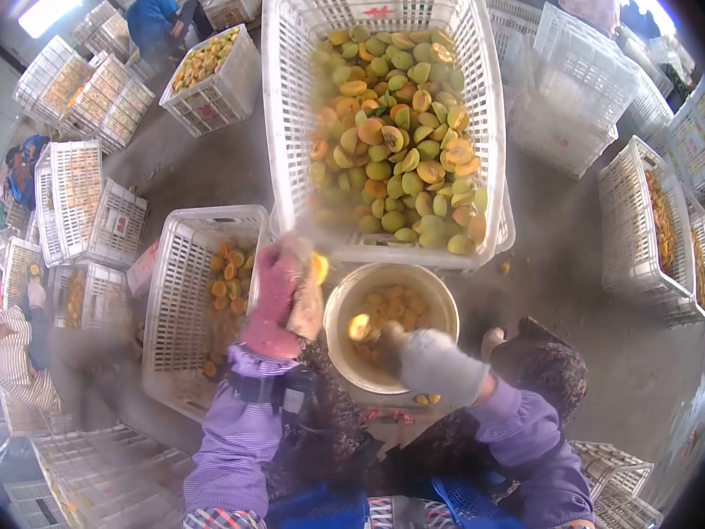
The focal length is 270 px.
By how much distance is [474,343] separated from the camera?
80.3 centimetres

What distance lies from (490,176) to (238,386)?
45.4 centimetres

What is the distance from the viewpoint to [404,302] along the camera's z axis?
26.86 inches

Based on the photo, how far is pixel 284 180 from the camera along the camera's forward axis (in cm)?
41.8

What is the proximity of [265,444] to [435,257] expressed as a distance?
37.0cm

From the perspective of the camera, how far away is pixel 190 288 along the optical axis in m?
0.71

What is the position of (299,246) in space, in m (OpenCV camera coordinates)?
(-0.053, -0.018, 0.268)

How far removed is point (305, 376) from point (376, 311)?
441 millimetres

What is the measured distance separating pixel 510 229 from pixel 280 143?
45.5cm

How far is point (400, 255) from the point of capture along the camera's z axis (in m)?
0.43

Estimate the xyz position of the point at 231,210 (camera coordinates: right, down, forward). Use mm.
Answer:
(-279, -128, 577)

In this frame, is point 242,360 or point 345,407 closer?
point 242,360

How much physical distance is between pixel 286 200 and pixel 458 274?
53.5 cm

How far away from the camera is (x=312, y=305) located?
27.2 centimetres

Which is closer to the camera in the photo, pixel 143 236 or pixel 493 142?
pixel 493 142

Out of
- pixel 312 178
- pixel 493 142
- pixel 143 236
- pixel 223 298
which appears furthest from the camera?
pixel 143 236

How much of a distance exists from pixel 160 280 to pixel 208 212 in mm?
231

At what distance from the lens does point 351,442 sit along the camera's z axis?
37.4 cm

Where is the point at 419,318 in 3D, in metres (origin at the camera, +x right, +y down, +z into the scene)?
(0.171, 0.137, 0.670)

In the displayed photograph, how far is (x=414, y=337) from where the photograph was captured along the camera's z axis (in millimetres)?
302

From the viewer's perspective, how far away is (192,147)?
3.076 ft

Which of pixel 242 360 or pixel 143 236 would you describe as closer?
pixel 242 360

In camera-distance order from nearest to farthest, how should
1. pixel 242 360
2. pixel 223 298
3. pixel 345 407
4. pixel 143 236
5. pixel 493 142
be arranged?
pixel 242 360 < pixel 493 142 < pixel 345 407 < pixel 223 298 < pixel 143 236
